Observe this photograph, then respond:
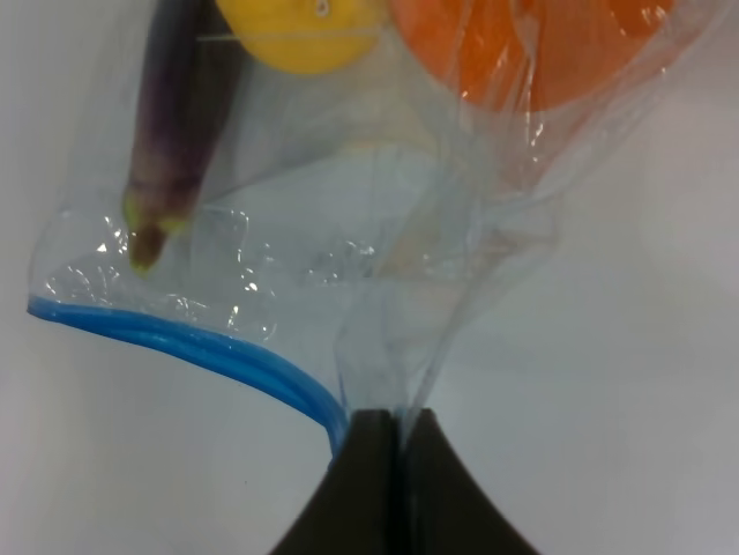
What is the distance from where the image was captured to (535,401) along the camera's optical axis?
0.736 feet

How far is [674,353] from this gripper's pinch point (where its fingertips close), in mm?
115

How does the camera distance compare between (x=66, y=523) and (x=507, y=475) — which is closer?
(x=507, y=475)

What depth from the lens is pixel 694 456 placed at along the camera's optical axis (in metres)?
0.20

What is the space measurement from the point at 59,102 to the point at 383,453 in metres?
0.39

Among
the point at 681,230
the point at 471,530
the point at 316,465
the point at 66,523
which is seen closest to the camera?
the point at 471,530

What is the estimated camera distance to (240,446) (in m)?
0.31

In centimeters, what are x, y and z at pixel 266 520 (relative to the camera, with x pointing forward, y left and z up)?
(29.7, 4.3, -10.1)

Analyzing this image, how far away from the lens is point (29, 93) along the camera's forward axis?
433mm

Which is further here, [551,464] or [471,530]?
[551,464]

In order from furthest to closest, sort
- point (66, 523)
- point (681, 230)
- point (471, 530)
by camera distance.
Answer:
point (66, 523), point (681, 230), point (471, 530)

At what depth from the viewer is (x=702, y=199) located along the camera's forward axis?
7.68 inches

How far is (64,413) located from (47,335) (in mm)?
47

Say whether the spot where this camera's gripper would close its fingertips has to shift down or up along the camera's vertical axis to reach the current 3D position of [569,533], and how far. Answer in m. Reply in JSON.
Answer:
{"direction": "down", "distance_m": 0.046}

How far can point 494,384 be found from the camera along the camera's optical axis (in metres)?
0.23

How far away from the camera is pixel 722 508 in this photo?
0.19 metres

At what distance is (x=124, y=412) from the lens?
0.36 m

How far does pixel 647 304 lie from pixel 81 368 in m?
0.31

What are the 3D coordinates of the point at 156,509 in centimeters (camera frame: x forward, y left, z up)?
(34.3, 10.3, -11.1)

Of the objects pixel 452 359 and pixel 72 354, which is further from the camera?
pixel 72 354

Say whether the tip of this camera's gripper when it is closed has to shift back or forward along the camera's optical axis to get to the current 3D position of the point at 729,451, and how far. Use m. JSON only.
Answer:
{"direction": "forward", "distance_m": 0.069}

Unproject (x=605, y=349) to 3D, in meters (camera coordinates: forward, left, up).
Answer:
(0.211, -0.072, -0.020)

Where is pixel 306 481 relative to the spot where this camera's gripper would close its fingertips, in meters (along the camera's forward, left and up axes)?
(0.164, 0.029, -0.050)

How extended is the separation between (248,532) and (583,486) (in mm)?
154

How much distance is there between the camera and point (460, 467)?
9.5 cm

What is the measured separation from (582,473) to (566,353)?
3.7cm

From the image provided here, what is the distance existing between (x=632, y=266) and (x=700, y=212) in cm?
2.4
